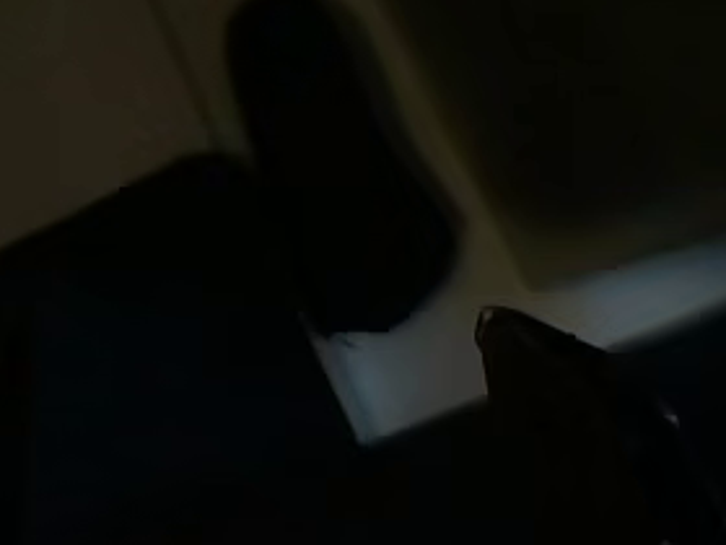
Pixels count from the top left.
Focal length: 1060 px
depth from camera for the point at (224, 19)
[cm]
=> 64.6
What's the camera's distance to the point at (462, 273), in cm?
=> 62.9
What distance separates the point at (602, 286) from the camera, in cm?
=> 62.2
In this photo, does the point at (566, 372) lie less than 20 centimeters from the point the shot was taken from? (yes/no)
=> yes
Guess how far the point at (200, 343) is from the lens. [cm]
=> 64.2
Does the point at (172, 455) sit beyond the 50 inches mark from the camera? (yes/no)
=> no
